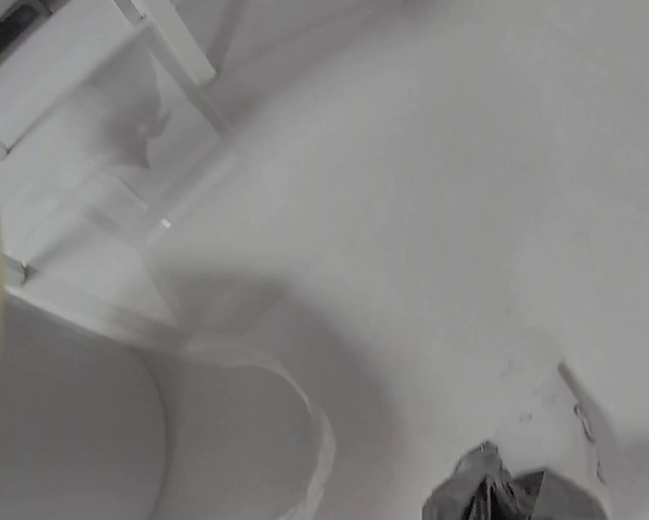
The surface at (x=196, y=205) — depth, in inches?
Its depth is about 15.0 in.
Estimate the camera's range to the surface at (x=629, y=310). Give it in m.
Maybe 0.206 m.
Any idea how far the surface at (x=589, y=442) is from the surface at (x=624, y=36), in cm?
Best guess: 42.5 cm.
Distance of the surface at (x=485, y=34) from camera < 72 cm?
Yes
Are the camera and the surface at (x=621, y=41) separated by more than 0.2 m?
Yes
